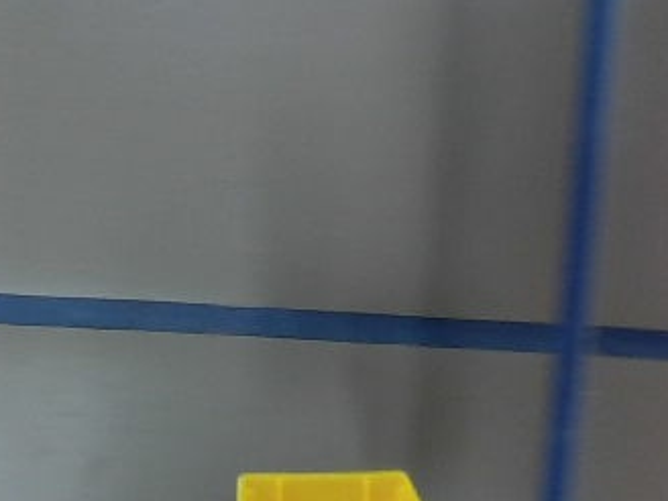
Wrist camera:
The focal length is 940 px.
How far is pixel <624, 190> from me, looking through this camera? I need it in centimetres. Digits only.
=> 32.9
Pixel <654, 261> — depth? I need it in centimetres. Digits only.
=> 32.9
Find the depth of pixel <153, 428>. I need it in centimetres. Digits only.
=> 31.1
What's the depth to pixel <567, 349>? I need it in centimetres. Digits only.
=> 32.5
